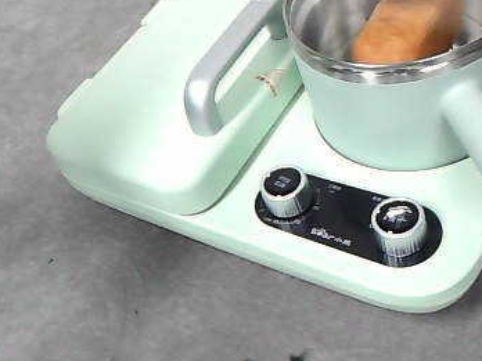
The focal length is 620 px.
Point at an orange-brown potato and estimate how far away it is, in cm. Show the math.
Position in the image: (414, 25)
Endpoints: (355, 40), (461, 8)
Apparent size = √((461 − 355)² + (40 − 8)²) = 111 px
Actual size ≈ 7.2 cm
Distance from the camera = focal length × actual size / apparent size = 620 × 7.2 / 111 = 40.2 cm
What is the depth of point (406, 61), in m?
0.385
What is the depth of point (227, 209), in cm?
44.9
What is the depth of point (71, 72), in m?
0.705
